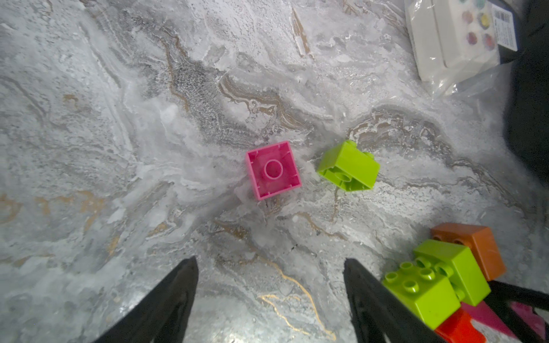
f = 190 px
What lateral offset do the fingertips have to make up to be aligned with the green brick at 450,259? No need to be exact. 0.13 m right.
How much up-down offset separates the magenta brick at 273,172 from the TCP's approach line in the tool frame? No need to be exact. 0.02 m up.
Estimate how far from the lens the green brick at 450,259 is. No need to be exact. About 0.14 m.
How far forward is the magenta brick at 273,172, measured from the fingertips along where the gripper points? No need to be exact. About 0.06 m.
